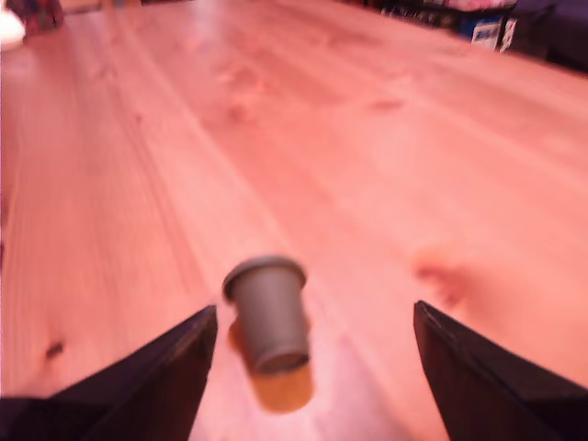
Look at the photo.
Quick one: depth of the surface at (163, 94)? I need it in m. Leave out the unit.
0.415
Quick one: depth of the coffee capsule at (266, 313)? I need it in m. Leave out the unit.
0.156
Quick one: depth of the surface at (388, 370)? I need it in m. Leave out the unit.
0.162
